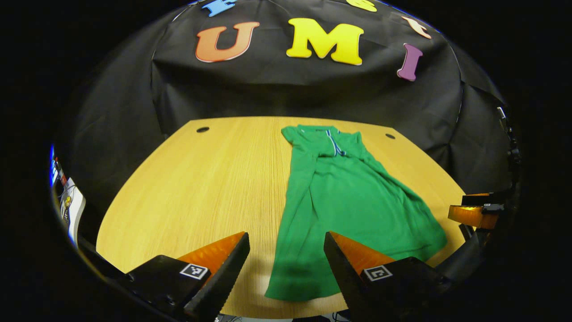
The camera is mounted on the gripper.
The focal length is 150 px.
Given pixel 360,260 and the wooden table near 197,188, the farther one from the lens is the wooden table near 197,188.
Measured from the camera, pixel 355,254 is 8.1 centimetres away.
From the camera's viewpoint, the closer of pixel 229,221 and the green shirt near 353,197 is pixel 229,221.
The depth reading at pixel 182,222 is 19.3 centimetres.
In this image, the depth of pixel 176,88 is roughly 42.8 centimetres.
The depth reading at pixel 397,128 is 58.8 centimetres.
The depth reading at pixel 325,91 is 53.1 centimetres.
